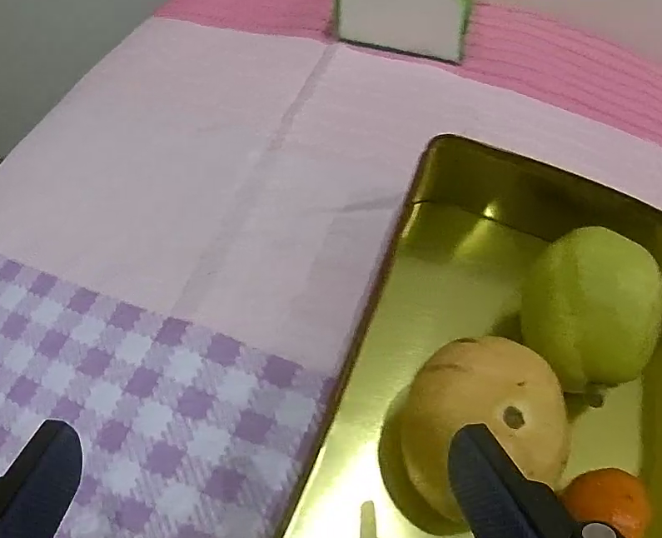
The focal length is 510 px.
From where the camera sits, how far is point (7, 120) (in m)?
0.77

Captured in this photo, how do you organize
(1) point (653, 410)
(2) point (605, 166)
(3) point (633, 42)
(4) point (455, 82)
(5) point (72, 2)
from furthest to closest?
(5) point (72, 2), (3) point (633, 42), (4) point (455, 82), (2) point (605, 166), (1) point (653, 410)

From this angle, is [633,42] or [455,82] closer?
[455,82]

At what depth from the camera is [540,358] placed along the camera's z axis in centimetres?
17.5

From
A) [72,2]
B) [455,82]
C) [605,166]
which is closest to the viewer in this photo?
[605,166]

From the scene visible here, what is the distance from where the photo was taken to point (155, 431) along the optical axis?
0.19 m

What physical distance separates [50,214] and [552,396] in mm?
259

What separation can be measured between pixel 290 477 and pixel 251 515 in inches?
0.82

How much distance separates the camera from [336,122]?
0.994ft

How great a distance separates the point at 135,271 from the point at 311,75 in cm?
18.6

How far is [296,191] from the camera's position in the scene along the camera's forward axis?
0.27 meters

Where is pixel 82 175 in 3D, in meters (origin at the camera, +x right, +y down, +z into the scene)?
(-0.143, -0.056, 0.268)

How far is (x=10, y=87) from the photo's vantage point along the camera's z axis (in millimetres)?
696

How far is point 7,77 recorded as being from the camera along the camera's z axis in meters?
0.67

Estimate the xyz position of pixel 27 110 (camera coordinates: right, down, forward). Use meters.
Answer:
(-0.510, -0.280, 0.734)

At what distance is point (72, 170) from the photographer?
0.27 metres

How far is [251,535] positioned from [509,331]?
144 millimetres

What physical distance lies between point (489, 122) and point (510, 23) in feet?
0.53

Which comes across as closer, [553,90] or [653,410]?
[653,410]

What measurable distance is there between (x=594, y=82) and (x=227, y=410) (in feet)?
1.23

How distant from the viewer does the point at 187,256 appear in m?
0.24

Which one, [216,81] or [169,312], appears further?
[216,81]

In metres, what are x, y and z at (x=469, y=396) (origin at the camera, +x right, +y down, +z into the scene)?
(0.045, 0.040, 0.157)
